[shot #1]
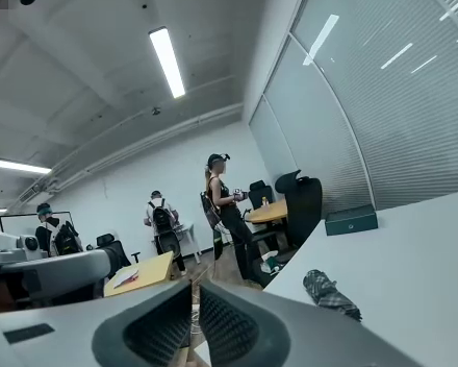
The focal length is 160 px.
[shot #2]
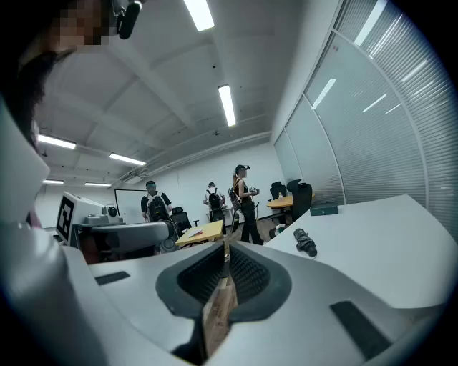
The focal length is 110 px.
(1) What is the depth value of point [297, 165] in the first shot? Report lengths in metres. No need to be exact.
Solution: 2.2
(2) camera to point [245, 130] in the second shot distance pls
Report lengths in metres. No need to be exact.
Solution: 3.5
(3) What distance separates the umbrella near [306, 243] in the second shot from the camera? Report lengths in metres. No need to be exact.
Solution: 0.4
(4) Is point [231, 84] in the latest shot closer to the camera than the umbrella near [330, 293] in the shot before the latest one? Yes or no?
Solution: no
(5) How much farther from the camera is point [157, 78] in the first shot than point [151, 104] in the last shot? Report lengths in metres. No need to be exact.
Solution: 0.6
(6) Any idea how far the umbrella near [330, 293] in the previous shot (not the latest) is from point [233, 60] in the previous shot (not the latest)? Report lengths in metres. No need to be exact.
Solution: 3.4
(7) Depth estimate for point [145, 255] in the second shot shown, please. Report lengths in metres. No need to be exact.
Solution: 0.1
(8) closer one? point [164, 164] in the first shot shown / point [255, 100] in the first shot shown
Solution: point [255, 100] in the first shot shown
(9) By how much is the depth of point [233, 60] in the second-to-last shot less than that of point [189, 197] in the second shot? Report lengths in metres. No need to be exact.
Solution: 1.1
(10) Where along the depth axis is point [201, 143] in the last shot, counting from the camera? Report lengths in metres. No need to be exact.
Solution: 3.8
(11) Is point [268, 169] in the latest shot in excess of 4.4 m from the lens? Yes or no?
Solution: no
